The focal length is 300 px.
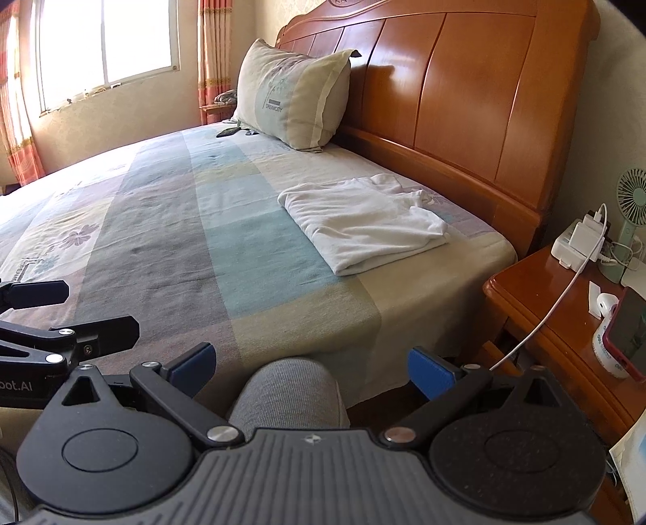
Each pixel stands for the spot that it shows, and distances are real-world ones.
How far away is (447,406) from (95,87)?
3.06 metres

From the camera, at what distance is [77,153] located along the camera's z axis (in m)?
1.89

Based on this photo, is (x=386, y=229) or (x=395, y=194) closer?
(x=386, y=229)

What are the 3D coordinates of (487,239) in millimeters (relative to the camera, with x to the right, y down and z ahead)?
(315, -69, 475)

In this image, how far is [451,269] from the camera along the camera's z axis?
41.3 centimetres

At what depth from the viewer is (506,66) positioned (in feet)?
1.25

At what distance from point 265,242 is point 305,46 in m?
1.24

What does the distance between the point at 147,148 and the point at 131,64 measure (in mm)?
1571

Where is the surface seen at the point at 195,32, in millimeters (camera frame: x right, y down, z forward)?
(-1005, -2100, 1787)

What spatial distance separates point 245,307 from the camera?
36.7 centimetres

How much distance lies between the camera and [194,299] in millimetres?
381

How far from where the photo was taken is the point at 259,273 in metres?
0.42

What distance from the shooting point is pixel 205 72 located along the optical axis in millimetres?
1950

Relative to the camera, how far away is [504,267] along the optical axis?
1.467 ft

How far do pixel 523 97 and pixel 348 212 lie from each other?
40.7 cm

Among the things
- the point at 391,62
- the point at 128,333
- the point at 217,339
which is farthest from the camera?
the point at 391,62

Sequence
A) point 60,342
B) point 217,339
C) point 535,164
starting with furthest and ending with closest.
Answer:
1. point 535,164
2. point 217,339
3. point 60,342

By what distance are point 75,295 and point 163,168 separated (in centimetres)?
60.3

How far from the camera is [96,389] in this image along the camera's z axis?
0.207 feet

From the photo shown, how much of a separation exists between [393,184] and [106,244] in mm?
592

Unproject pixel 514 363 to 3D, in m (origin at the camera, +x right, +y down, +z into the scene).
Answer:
(0.277, 0.118, 0.334)

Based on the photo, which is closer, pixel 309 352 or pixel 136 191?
pixel 309 352

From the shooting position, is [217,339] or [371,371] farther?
[371,371]
